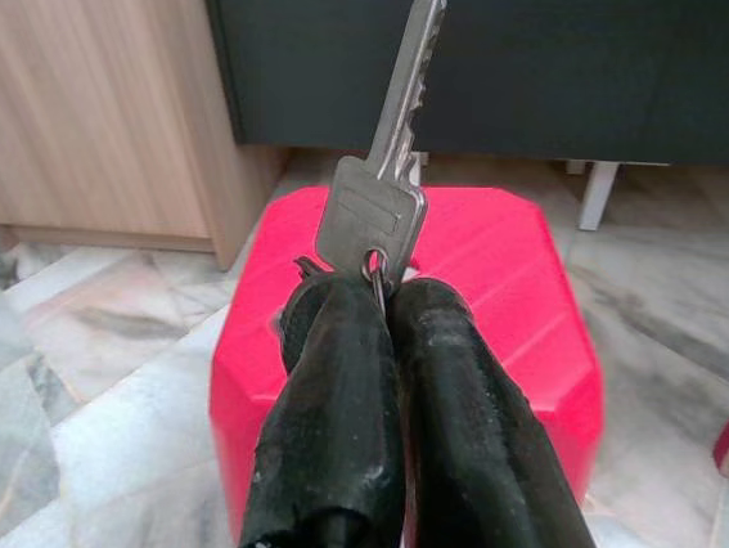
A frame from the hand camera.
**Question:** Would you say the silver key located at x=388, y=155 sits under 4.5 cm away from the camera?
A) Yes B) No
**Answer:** B

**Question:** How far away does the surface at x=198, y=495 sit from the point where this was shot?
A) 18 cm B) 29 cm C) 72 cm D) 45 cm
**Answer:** C

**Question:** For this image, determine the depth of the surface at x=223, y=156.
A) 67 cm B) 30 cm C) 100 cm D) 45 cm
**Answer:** C

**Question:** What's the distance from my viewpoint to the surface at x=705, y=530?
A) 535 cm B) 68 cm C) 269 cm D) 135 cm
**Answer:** B

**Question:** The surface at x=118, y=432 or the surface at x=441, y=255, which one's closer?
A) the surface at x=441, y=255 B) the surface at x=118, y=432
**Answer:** A

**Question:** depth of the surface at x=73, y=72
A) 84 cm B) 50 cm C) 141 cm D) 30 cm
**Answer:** A

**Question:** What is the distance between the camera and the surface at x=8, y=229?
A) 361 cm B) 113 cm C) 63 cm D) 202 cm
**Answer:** B

